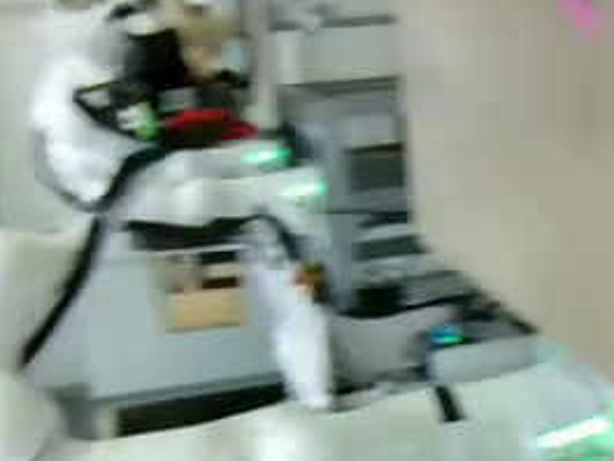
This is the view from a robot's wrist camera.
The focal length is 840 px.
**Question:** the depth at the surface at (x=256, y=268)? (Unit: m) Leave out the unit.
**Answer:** 3.18

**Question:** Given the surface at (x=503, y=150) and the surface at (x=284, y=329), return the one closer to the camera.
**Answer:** surface at (x=503, y=150)

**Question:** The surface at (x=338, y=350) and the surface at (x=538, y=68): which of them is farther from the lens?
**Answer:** surface at (x=338, y=350)

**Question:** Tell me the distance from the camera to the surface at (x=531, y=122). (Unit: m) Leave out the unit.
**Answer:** 0.69

